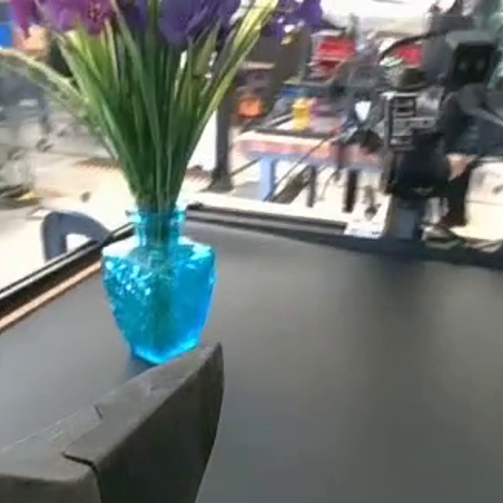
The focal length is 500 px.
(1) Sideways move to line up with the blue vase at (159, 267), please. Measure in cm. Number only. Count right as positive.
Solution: -14
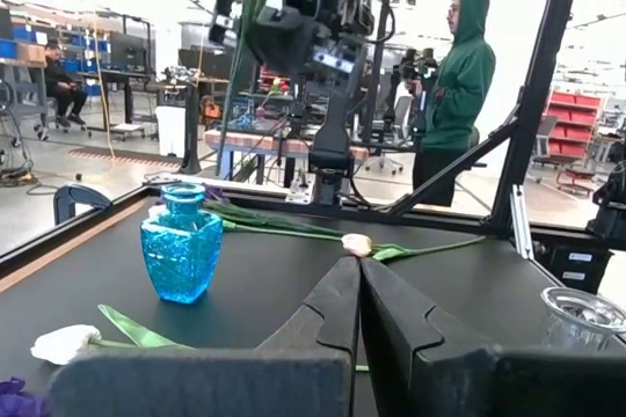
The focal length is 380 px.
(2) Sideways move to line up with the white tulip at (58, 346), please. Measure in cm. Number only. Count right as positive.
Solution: -24
